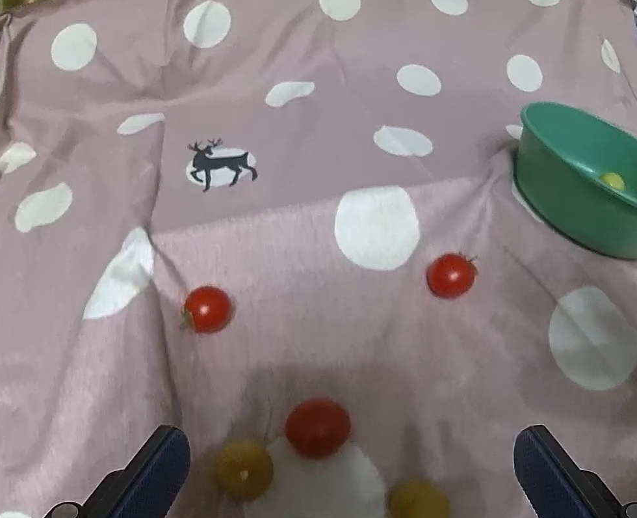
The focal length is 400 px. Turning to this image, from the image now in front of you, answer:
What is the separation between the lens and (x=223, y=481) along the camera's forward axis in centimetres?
15.1

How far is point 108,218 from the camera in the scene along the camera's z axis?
0.307 m

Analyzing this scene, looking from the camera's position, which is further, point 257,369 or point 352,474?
point 257,369

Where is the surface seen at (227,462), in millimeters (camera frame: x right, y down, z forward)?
(-41, 86, 153)

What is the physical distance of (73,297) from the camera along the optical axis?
246 mm

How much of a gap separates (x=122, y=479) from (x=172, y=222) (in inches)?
9.24

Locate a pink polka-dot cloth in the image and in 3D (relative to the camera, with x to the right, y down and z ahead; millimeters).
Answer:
(292,233), at (-18, -17, 274)

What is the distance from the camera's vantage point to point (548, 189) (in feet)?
1.006

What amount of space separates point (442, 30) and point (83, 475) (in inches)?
27.92

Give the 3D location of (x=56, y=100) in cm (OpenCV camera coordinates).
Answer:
(-36.2, -23.0, 43.6)

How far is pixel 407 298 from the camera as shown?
0.255 metres

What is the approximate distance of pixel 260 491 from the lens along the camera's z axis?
153 mm

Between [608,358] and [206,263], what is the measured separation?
267 millimetres

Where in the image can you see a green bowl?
[591,181]

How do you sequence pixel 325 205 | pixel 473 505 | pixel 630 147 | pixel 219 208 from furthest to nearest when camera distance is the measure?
pixel 630 147
pixel 219 208
pixel 325 205
pixel 473 505

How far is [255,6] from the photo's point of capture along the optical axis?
0.490 m

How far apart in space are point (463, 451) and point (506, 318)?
0.331ft

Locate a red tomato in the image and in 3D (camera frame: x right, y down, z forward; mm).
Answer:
[316, 427], at (-2, 75, 168)

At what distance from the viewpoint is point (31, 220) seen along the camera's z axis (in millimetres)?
309

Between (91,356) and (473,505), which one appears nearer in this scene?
(473,505)
